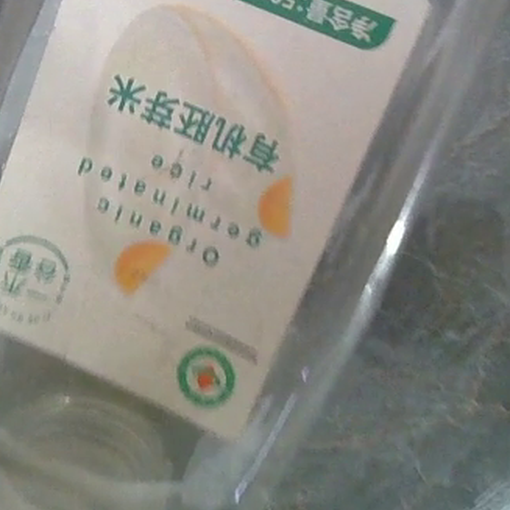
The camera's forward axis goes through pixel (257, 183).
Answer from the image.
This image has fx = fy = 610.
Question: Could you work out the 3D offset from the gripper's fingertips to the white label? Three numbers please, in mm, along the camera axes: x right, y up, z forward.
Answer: [-6, 55, 12]

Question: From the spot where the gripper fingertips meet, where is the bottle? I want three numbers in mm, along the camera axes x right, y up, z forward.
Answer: [-1, 66, 10]

